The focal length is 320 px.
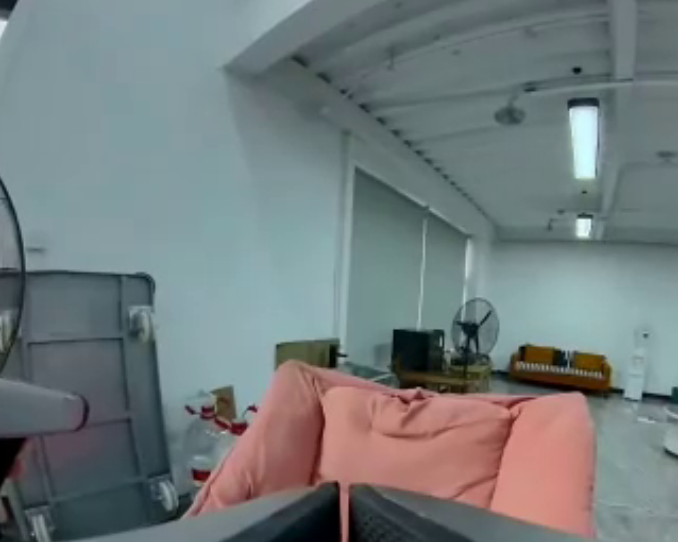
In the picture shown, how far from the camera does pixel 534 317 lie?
15.263 ft

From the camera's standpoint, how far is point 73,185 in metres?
1.184

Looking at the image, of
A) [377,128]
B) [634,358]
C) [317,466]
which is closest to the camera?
[317,466]

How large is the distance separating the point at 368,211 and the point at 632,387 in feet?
15.981

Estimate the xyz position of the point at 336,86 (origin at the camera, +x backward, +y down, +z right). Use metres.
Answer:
(-2.324, -1.406, -0.018)

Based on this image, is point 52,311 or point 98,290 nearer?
point 52,311

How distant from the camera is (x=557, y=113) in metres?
2.182

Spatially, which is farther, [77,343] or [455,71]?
[455,71]

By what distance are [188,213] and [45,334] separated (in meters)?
0.897

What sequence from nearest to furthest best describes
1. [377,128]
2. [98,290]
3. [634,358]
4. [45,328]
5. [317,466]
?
[317,466] → [45,328] → [98,290] → [377,128] → [634,358]

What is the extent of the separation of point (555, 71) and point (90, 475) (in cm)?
335.2

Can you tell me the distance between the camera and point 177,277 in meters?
1.564

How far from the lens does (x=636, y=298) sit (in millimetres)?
3783

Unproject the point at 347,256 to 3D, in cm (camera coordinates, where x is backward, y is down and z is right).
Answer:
(-260.4, -12.2, 6.9)

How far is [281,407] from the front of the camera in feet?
2.043

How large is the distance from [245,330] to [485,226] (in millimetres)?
4559

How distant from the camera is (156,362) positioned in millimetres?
1265

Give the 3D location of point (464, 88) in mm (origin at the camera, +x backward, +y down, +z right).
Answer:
(-2152, -1354, 895)

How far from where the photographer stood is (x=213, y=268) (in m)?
1.731

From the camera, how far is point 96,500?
3.140 feet

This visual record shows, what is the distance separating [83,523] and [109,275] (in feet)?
3.555

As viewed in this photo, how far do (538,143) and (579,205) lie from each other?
6.053 ft

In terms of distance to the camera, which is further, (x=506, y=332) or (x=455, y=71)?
(x=506, y=332)
